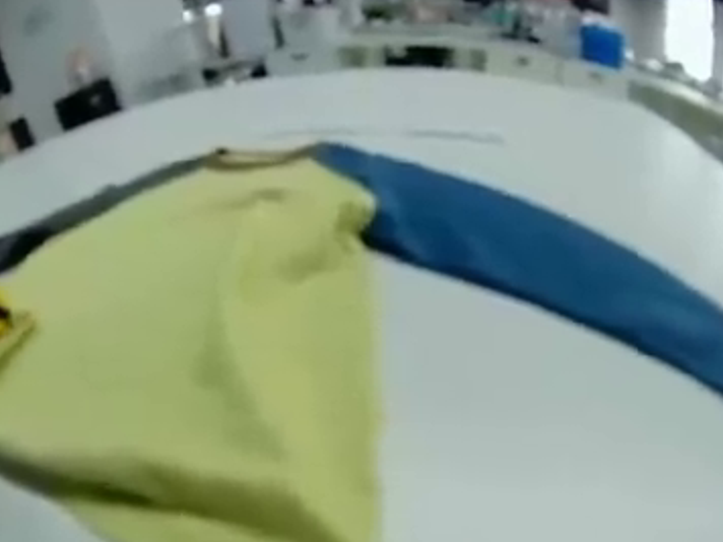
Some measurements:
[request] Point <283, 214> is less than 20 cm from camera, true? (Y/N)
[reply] N
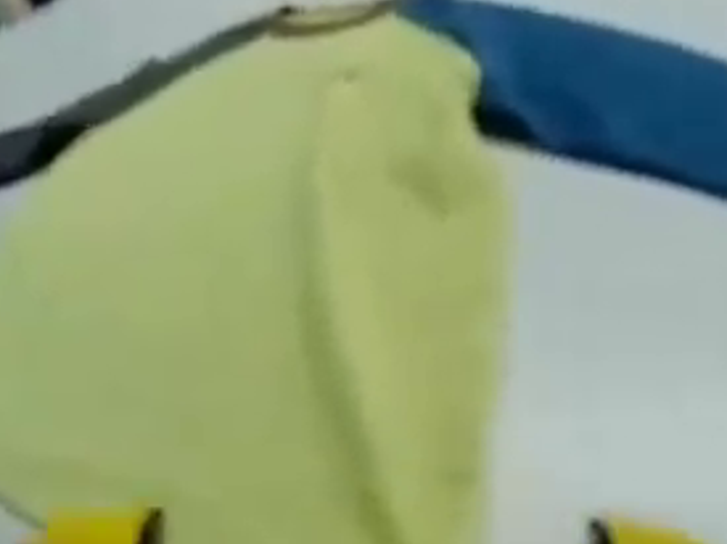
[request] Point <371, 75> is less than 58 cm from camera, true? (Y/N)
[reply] Y
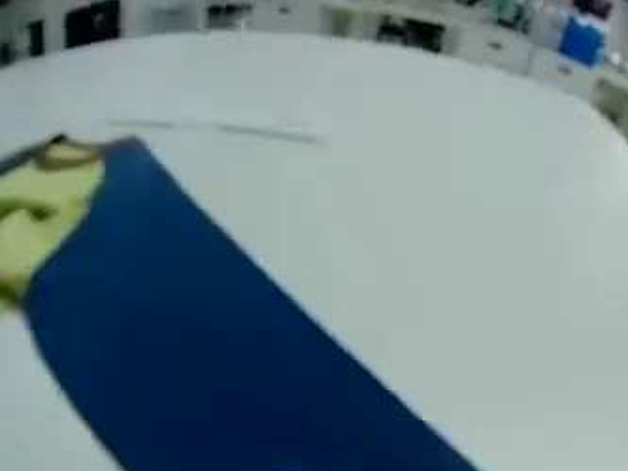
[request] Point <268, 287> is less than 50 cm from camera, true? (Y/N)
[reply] Y
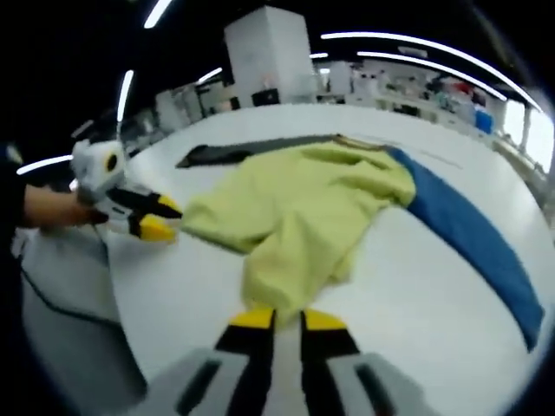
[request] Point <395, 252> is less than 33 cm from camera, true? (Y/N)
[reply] Y
